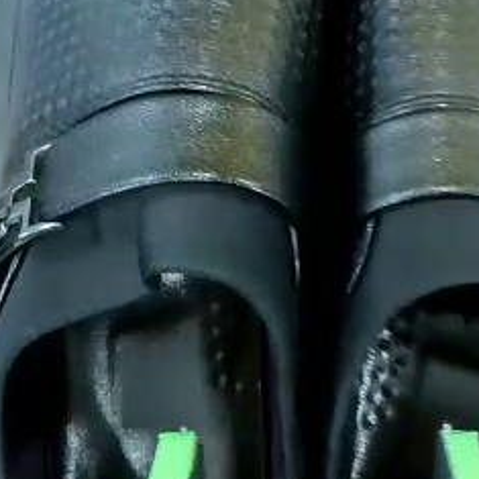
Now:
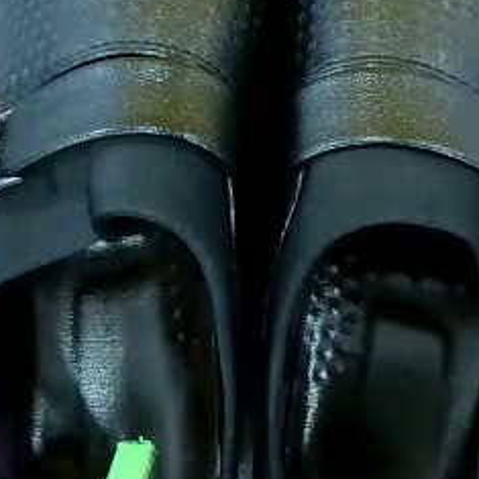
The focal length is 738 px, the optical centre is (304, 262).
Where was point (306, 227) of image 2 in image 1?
[378, 285]
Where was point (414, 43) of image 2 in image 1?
out of view
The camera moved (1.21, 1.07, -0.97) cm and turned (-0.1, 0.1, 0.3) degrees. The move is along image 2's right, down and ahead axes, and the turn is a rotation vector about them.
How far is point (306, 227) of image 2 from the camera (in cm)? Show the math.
In image 1: (378, 285)
Lens distortion: small
With the camera's turn undone = (378, 285) rotated by (0.1, -0.1, -0.3) degrees = (377, 283)
Parallax in x = 377 − 306 = 71 px
Pixels from centre = 377 − 304 = 73 px
Depth = (focal length × move right − pixels from centre × move ahead) ÷ parallax = (738 × 1.21 − 73 × (-0.97)) ÷ 71 = (892.98 − (-70.81)) ÷ 71 = 963.79 ÷ 71 = 13.6 cm
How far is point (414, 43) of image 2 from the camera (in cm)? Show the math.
In image 1: out of view, so can't triangulate
Depth by eye ≈ 15.7 cm
